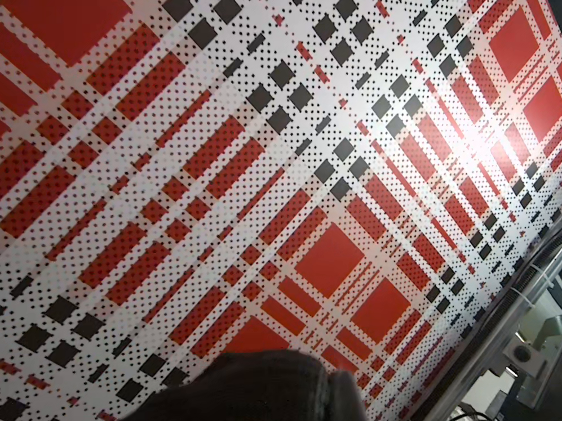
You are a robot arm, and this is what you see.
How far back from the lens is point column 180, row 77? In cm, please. Roughly 37.3 cm.
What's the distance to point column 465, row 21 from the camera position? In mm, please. Roughly 442 mm.
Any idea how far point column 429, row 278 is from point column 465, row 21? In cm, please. Roughly 32.8 cm.
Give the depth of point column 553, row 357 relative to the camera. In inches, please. Roughly 21.4 in.
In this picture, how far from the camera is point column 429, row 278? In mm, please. Roughly 536 mm.
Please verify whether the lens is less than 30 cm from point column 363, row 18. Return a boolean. False
